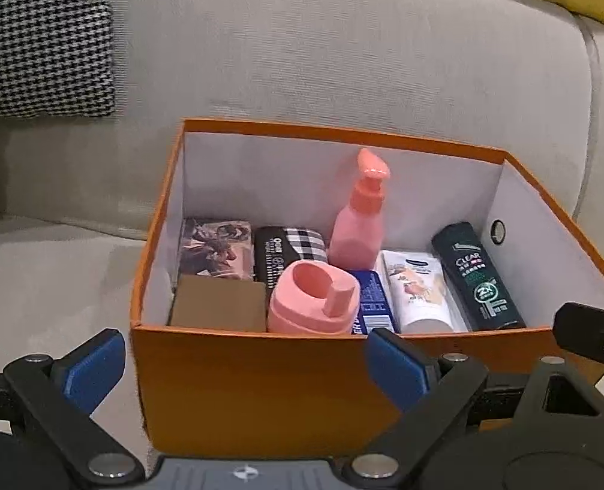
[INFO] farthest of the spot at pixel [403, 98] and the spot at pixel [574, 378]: The spot at pixel [403, 98]
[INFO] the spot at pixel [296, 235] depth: 14.7 inches
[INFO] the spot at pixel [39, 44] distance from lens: 10.5 inches
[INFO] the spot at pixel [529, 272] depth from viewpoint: 13.8 inches
